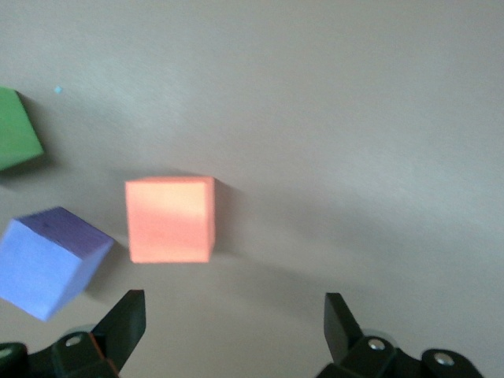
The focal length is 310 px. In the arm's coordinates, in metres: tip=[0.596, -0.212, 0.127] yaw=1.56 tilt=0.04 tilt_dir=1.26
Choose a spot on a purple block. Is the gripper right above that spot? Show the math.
Purple block: pixel (53, 252)
Spot straight below the gripper: (238, 244)
Gap right in the image ≈ -0.138 m
Gap up in the image ≈ 0.014 m (as if seen from straight overhead; perspective puts the point's pixel below the landing spot)
Image right, in the arm's axes = (cos(yaw), sin(yaw)) = (cos(1.56), sin(1.56)) = (0.011, 1.000)
Image up, in the arm's axes = (-sin(yaw), cos(yaw)) = (-1.000, 0.011)
Move = gap right * image right + gap up * image up = -0.138 * (0.011, 1.000) + 0.014 * (-1.000, 0.011) = (-0.016, -0.138) m
Goal = tip + move = (0.596, -0.212) + (-0.016, -0.138) = (0.580, -0.350) m
Distance to move = sqrt((-0.016)^2 + (-0.138)^2) = 0.139 m
Lined up (within 0.02 m)? 0.139 >= 0.02, so no
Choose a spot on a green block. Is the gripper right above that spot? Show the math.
Green block: pixel (20, 145)
Spot straight below the gripper: (238, 244)
Gap right in the image ≈ -0.179 m
Gap up in the image ≈ 0.096 m
Image right, in the arm's axes = (cos(yaw), sin(yaw)) = (cos(1.56), sin(1.56)) = (0.011, 1.000)
Image up, in the arm's axes = (-sin(yaw), cos(yaw)) = (-1.000, 0.011)
Move = gap right * image right + gap up * image up = -0.179 * (0.011, 1.000) + 0.096 * (-1.000, 0.011) = (-0.098, -0.178) m
Goal = tip + move = (0.596, -0.212) + (-0.098, -0.178) = (0.498, -0.390) m
Distance to move = sqrt((-0.098)^2 + (-0.178)^2) = 0.203 m
Lined up (within 0.02 m)? 0.203 >= 0.02, so no
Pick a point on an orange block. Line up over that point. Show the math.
Orange block: pixel (170, 209)
Spot straight below the gripper: (238, 244)
Gap right in the image ≈ -0.047 m
Gap up in the image ≈ 0.045 m
Image right, in the arm's axes = (cos(yaw), sin(yaw)) = (cos(1.56), sin(1.56)) = (0.011, 1.000)
Image up, in the arm's axes = (-sin(yaw), cos(yaw)) = (-1.000, 0.011)
Move = gap right * image right + gap up * image up = -0.047 * (0.011, 1.000) + 0.045 * (-1.000, 0.011) = (-0.046, -0.047) m
Goal = tip + move = (0.596, -0.212) + (-0.046, -0.047) = (0.550, -0.259) m
Distance to move = sqrt((-0.046)^2 + (-0.047)^2) = 0.066 m
Lined up before moving (within 0.02 m)? 0.066 >= 0.02, so no
